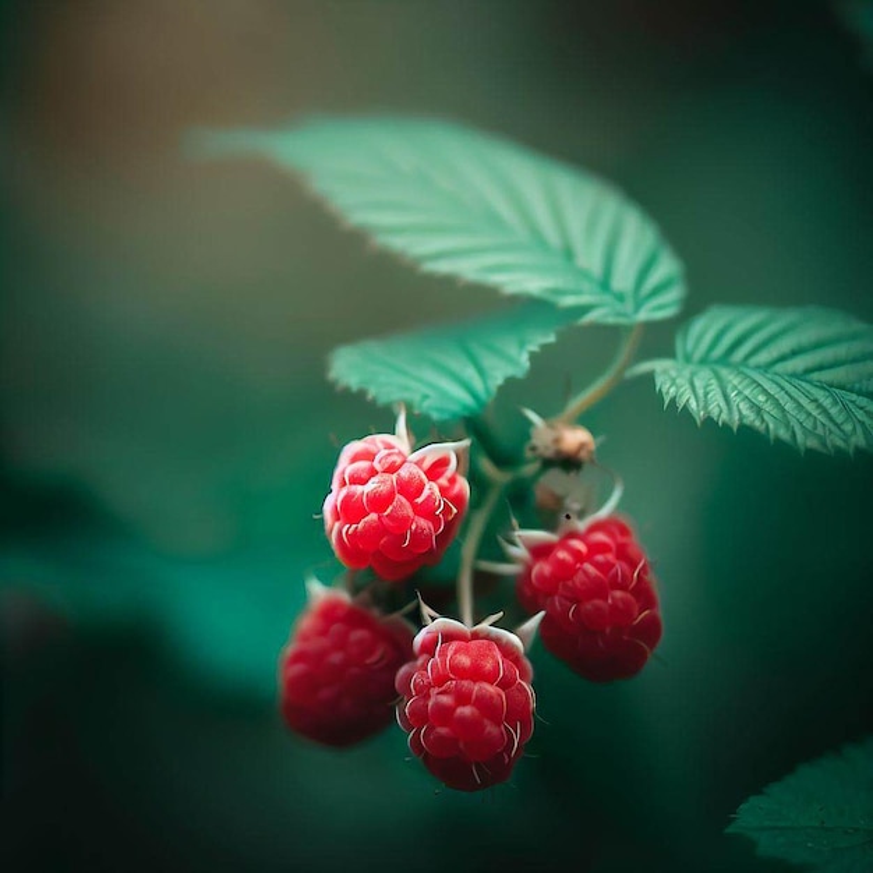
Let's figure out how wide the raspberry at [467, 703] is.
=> 1.8 cm
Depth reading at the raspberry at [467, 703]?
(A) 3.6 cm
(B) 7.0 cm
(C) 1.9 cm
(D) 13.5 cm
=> D
